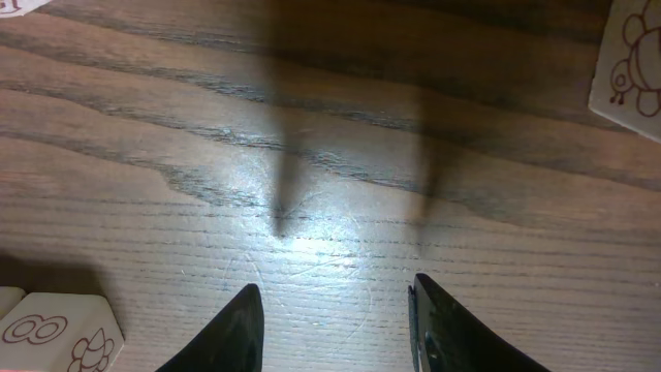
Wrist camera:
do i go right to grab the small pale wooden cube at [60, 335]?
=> No
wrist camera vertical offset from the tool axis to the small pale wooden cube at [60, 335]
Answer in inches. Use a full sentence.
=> The vertical component of the small pale wooden cube at [60, 335]'s offset from the gripper axis, in the wrist image, is 1.0 inches down.
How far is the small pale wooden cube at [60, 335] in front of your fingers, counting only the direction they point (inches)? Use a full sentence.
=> In the gripper's forward direction, the gap from the tips to the small pale wooden cube at [60, 335] measures 0.4 inches.
